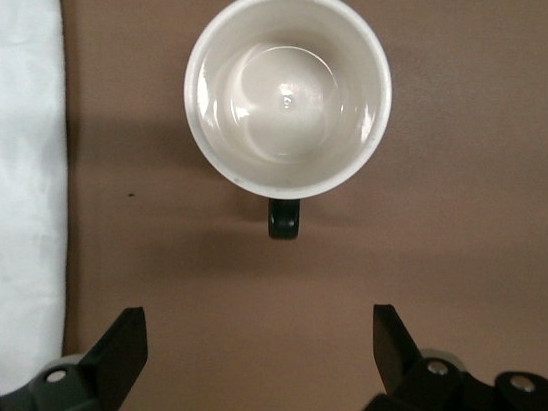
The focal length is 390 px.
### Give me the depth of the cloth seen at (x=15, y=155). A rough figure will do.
roughly 0.26 m

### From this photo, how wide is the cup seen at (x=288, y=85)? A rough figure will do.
roughly 0.09 m

